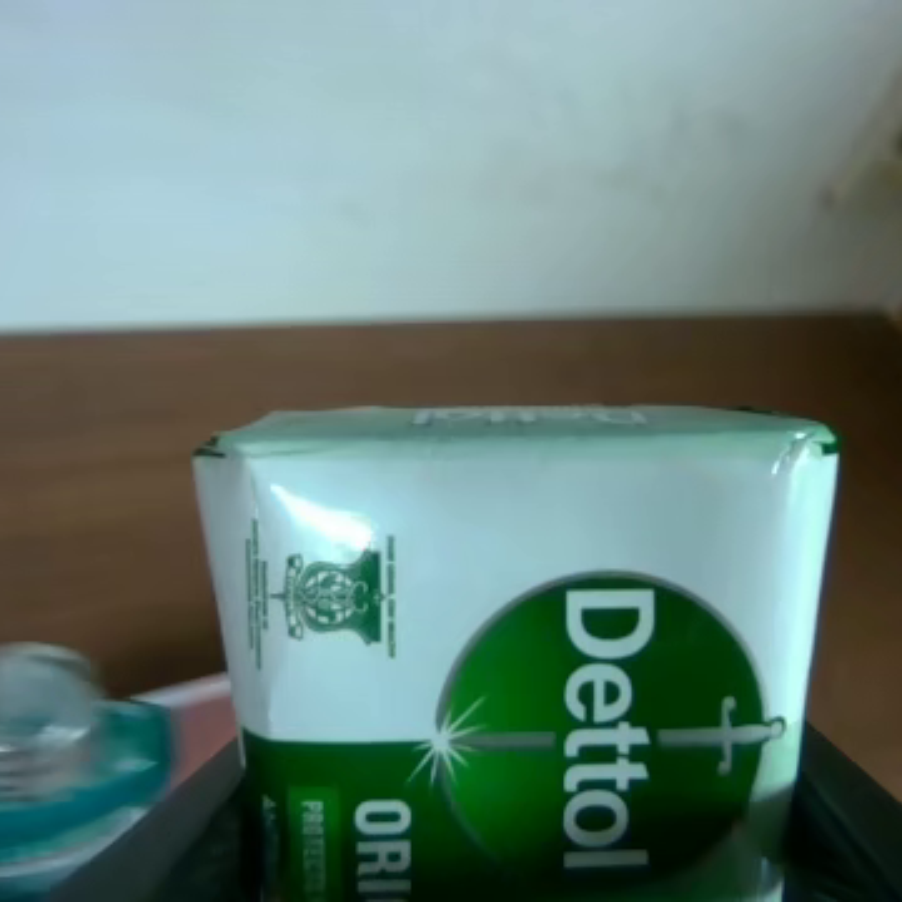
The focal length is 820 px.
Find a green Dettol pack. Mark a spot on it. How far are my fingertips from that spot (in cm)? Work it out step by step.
Where the fingertips would meet: pixel (525, 740), depth ~ 9.5 cm
Green Dettol pack: pixel (517, 577), depth ~ 6.7 cm
Ahead = object depth - fingertip depth = 6.7 - 9.5 = -2.8 cm
Right of the fingertips ~ 0.0 cm
Down from the fingertips ~ -2.4 cm
Total distance = sqrt(ahead**2 + right**2 + down**2) = sqrt((-2.8)**2 + 0.0**2 + (-2.4)**2) = 3.7 cm
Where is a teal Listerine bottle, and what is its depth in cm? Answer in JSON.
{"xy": [33, 777], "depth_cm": 20.9}
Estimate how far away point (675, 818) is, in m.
0.070
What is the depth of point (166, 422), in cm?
49.5
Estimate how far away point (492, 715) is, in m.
0.068
